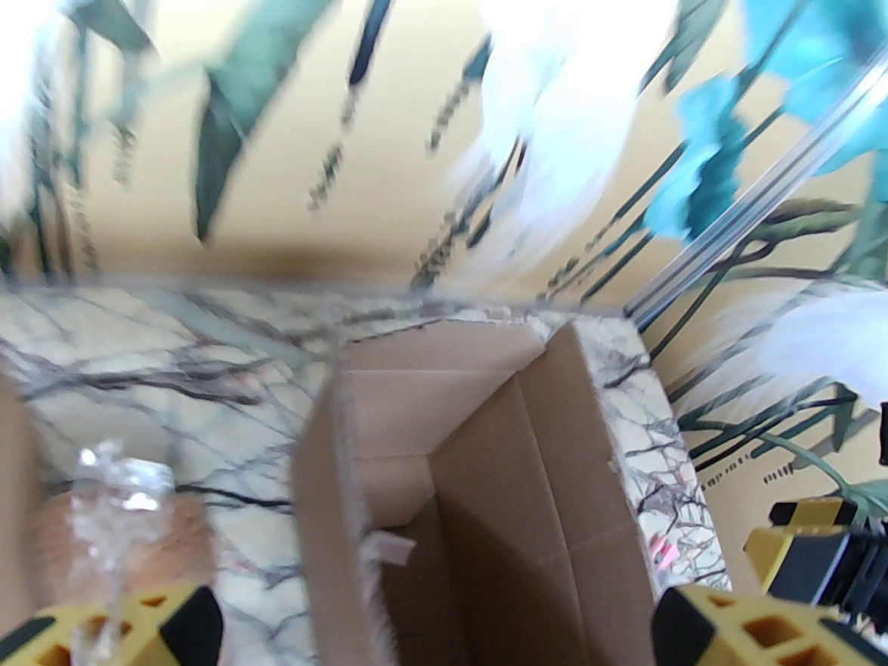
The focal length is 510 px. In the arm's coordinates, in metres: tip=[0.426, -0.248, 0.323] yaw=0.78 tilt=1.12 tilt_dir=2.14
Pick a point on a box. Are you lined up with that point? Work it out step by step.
Box: pixel (458, 444)
Spot straight below the gripper: (249, 644)
Offset right in the picture ≈ 0.143 m
Offset up in the picture ≈ 0.170 m
Picture right, in the arm's axes = (cos(yaw), sin(yaw)) = (cos(0.78), sin(0.78)) = (0.711, 0.703)
Picture up, in the arm's axes = (-sin(yaw), cos(yaw)) = (-0.703, 0.711)
Move = offset right × picture right + offset up × picture up = 0.143 × (0.711, 0.703) + 0.170 × (-0.703, 0.711) = (-0.018, 0.221) m
Target = tip + move = (0.426, -0.248) + (-0.018, 0.221) = (0.408, -0.027) m
Distance to move = √((-0.018)² + 0.221²) = 0.222 m
Lined up (within 0.02 m)? 0.222 ≥ 0.02, so no
